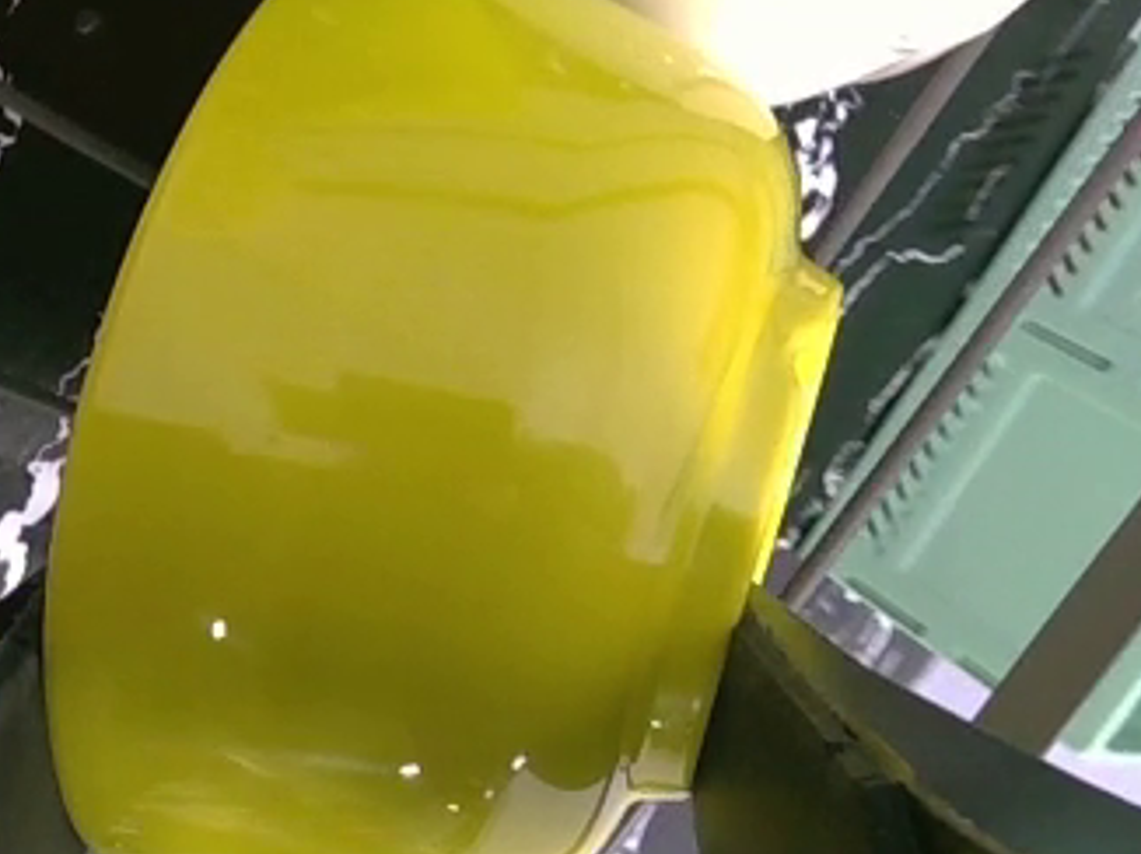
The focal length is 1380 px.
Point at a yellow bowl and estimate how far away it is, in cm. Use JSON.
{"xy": [460, 355], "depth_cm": 11.0}
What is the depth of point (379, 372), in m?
0.110
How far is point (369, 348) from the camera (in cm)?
11.0
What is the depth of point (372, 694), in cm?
11.3
